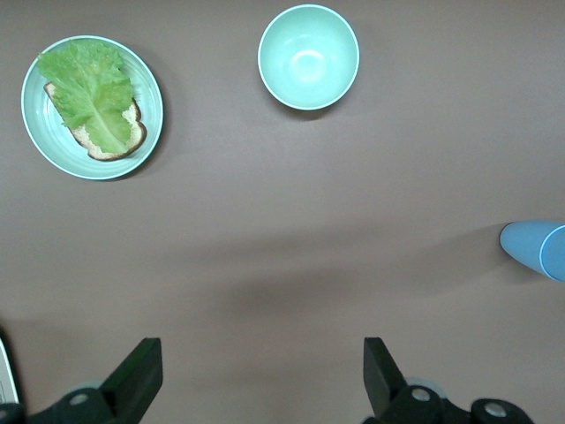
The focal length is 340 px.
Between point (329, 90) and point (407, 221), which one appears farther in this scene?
point (407, 221)

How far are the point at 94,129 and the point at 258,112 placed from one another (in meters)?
0.23

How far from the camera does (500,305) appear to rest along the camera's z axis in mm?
561

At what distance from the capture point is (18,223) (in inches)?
20.78

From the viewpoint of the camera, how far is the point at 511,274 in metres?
0.56

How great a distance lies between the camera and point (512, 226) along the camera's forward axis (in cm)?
53.0

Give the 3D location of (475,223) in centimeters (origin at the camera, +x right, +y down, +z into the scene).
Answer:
(30.3, 1.1, 54.2)

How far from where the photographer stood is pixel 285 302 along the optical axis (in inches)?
21.78

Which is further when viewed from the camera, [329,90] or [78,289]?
[78,289]

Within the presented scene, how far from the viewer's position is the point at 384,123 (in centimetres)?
51.8

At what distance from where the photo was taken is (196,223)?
20.99 inches

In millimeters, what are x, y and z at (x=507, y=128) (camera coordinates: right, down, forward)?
(342, -135, 523)

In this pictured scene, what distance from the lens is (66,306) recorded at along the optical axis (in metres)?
0.55

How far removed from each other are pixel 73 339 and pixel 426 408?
0.62 meters

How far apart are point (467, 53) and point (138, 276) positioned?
61.1 centimetres

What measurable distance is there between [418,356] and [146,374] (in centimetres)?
54.4

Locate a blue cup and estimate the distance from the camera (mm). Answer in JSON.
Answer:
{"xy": [538, 249], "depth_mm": 457}
